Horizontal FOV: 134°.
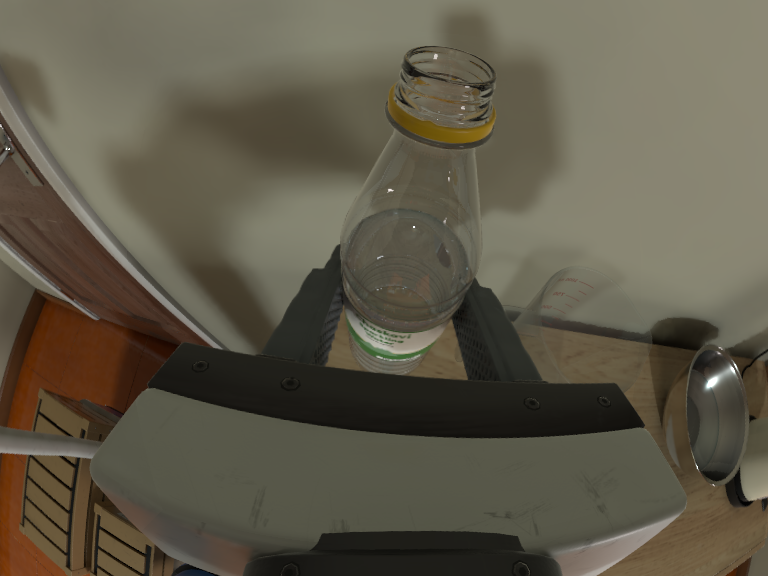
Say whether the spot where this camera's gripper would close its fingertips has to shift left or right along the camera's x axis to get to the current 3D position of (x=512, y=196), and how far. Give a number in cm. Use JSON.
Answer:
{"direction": "right", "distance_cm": 9.2}

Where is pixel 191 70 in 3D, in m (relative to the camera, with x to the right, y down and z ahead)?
(-0.137, -0.155, 0.169)

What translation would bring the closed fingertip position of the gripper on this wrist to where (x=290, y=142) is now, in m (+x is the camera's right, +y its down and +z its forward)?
(-0.082, -0.098, 0.019)

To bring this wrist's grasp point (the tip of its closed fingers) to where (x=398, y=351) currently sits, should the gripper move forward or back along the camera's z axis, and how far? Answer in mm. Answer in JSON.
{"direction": "back", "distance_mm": 41}

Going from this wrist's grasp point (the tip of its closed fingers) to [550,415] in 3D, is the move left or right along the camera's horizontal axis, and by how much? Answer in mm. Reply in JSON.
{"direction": "right", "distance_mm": 30}

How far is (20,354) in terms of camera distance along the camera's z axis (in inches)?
36.38

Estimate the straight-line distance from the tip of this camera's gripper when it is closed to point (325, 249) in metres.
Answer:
0.17

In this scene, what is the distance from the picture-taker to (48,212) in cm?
36.5

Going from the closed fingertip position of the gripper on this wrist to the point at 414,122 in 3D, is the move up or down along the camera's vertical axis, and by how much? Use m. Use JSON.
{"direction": "up", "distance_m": 0.027}

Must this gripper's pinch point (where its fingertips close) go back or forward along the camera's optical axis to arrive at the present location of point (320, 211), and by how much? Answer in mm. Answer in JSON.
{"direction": "forward", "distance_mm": 89}

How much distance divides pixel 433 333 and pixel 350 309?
0.135 ft

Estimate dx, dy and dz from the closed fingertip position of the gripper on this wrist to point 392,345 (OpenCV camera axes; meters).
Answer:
(-0.006, 0.041, -0.049)

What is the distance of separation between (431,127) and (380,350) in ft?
0.41

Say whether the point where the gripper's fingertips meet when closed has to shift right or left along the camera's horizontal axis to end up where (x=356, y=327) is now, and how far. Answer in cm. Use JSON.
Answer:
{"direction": "left", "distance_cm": 2.4}

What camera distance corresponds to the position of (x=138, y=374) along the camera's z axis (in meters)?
1.04

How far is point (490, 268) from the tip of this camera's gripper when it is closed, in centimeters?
16.2

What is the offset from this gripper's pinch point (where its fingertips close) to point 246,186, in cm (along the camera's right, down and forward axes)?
(-13.8, -8.1, 6.9)

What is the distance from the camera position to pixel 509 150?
0.664ft

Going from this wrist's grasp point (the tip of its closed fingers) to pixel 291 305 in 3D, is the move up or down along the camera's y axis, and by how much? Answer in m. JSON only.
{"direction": "down", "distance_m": 0.020}
